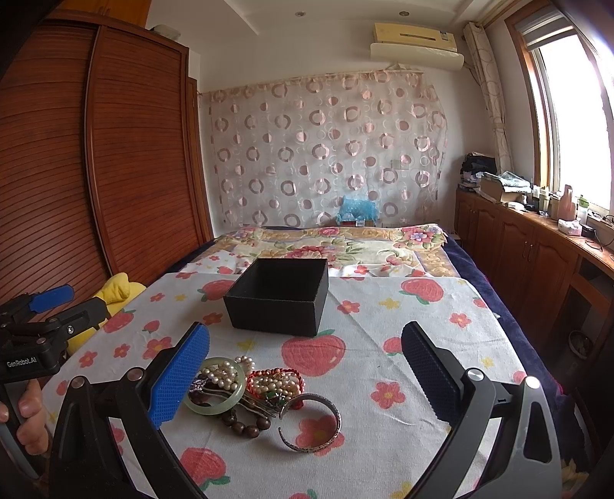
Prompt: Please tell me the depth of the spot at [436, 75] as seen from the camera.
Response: 143.8 cm

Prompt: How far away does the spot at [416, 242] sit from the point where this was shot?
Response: 125.7 cm

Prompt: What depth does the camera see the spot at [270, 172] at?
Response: 211.9 cm

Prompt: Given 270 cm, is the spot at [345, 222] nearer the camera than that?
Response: Yes

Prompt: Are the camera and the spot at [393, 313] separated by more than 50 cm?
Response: No

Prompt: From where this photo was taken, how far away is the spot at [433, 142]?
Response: 171.8 cm

